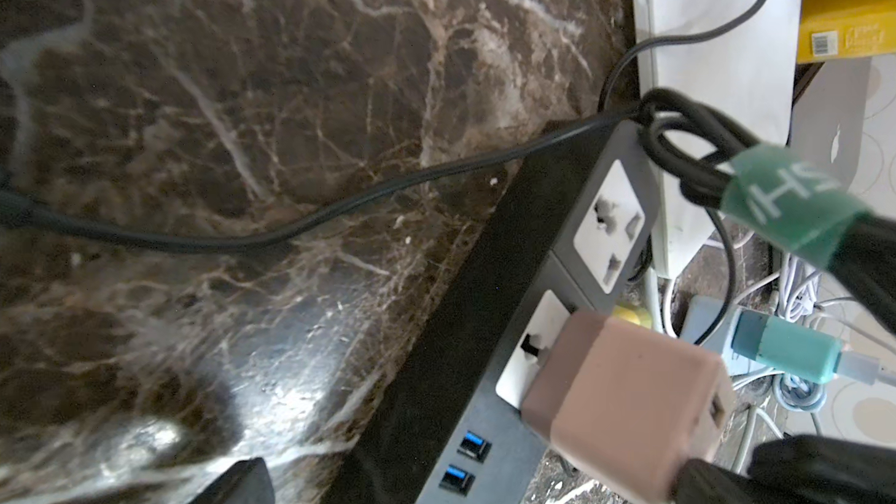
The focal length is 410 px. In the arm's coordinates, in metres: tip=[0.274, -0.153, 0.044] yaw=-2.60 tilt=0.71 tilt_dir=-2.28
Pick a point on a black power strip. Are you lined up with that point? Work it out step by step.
Black power strip: at (421, 500)
Spot straight below the gripper: (399, 412)
Gap right in the picture ≈ -0.004 m
Gap up in the picture ≈ -0.014 m
Picture right, in the arm's axes = (cos(yaw), sin(yaw)) = (cos(-2.60), sin(-2.60)) = (-0.857, -0.516)
Picture up, in the arm's axes = (-sin(yaw), cos(yaw)) = (0.516, -0.857)
Move = gap right × picture right + gap up × picture up = -0.004 × (-0.857, -0.516) + (-0.014) × (0.516, -0.857) = (-0.004, 0.014) m
New position = tip + move = (0.274, -0.153) + (-0.004, 0.014) = (0.270, -0.139) m
Length of the move = √((-0.004)² + 0.014²) = 0.015 m
Lined up (within 0.02 m)? 0.015 < 0.02, so yes
